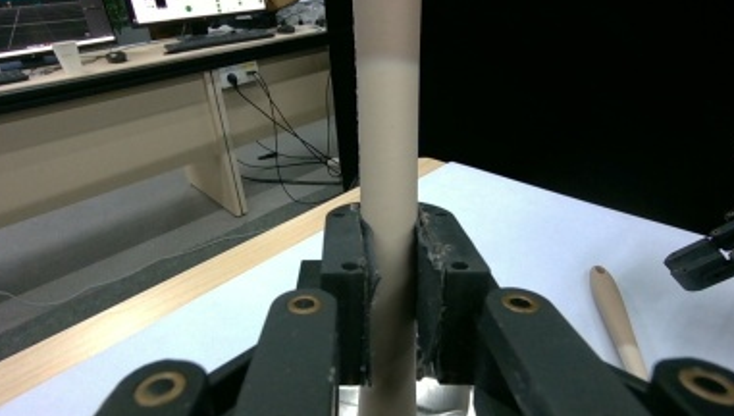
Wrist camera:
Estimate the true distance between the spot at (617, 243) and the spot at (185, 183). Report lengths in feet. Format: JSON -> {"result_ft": 6.6}
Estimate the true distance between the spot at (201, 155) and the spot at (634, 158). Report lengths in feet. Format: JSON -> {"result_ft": 4.7}
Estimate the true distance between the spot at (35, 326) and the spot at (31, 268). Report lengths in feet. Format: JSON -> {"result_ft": 1.3}
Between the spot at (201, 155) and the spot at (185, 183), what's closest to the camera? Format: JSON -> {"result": "spot at (201, 155)"}
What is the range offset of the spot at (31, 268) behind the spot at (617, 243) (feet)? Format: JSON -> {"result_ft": 3.3}
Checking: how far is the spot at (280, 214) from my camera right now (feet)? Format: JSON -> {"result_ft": 5.9}
